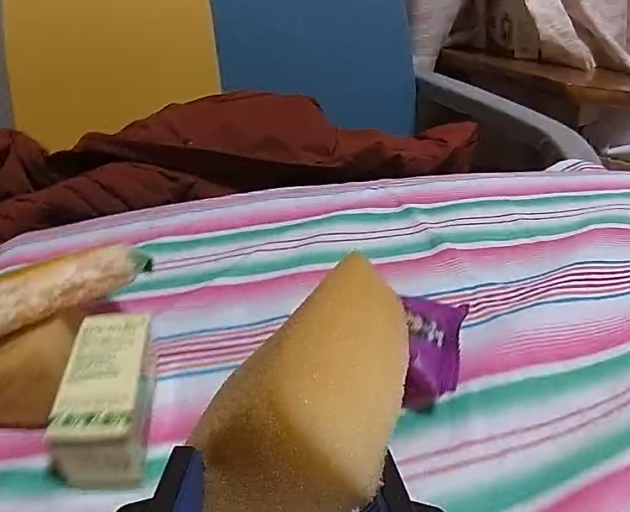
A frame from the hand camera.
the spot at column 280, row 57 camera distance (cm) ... 88.5
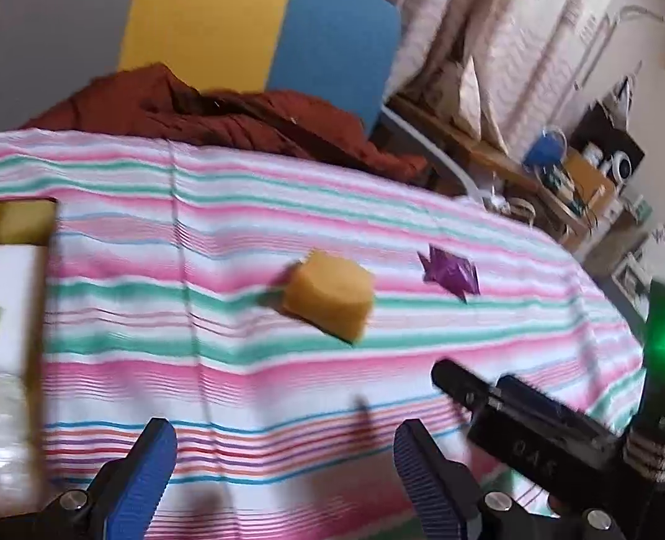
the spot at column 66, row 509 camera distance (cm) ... 5.4
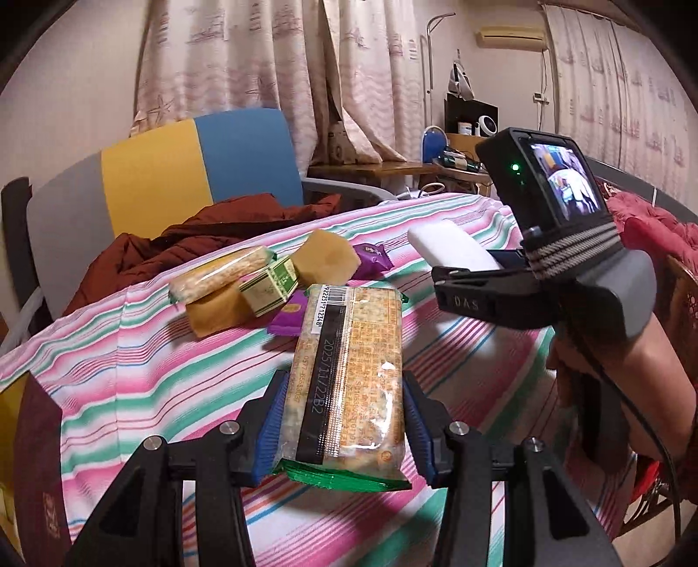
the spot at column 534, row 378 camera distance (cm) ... 15.7
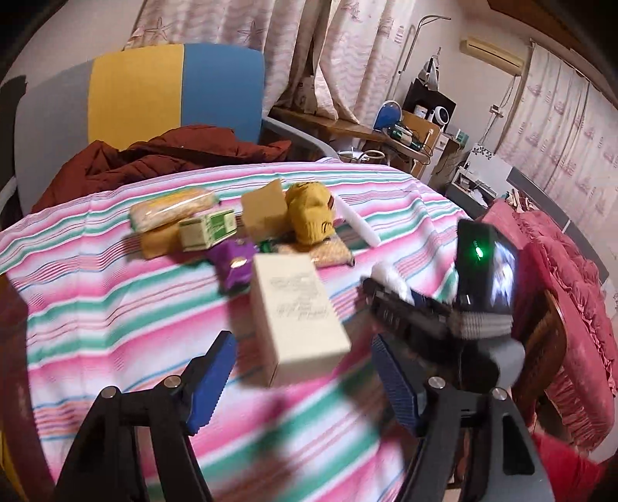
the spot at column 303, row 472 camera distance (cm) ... 12.0
